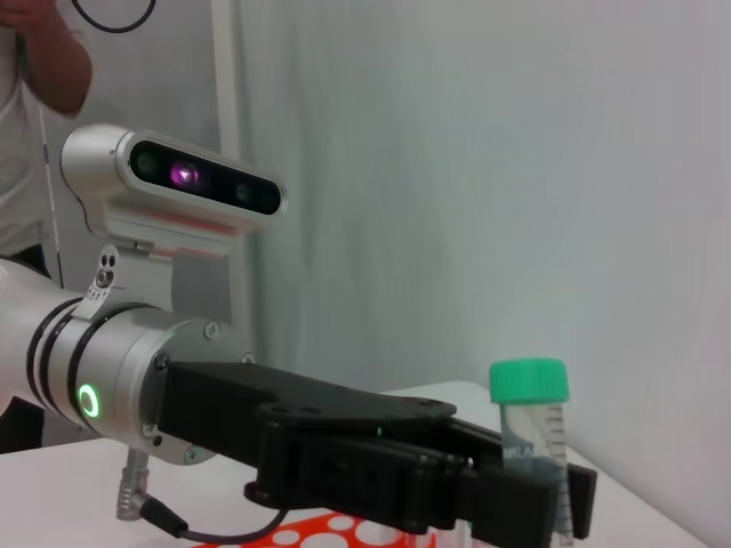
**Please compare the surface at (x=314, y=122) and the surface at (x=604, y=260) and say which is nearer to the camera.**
The surface at (x=604, y=260), by the look of it.

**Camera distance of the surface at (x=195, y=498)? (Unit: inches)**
The camera is 18.9 inches from the surface at (x=195, y=498).

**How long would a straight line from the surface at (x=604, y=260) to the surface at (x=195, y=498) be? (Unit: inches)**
The distance is about 13.9 inches.

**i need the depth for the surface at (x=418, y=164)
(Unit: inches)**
31.3 inches from the camera.

